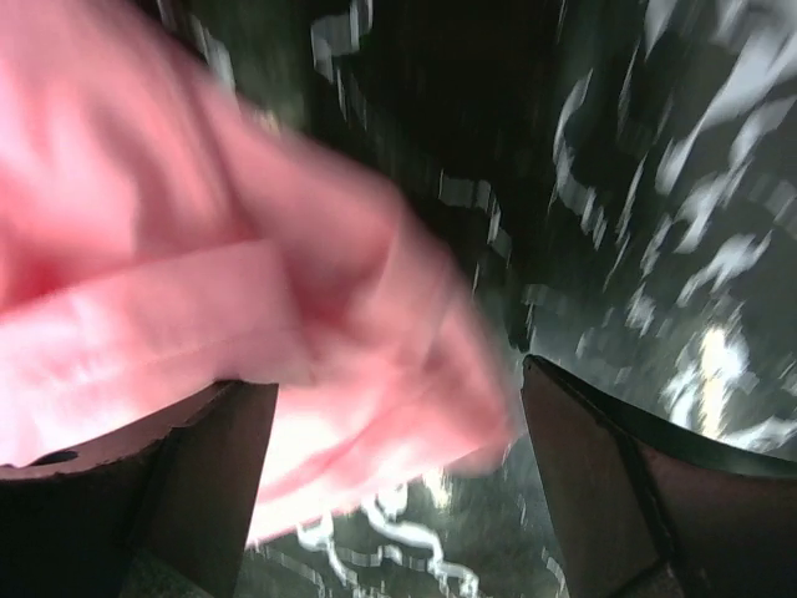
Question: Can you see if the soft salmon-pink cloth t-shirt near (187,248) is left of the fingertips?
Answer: Yes

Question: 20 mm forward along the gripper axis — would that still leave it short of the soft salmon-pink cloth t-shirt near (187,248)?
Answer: No

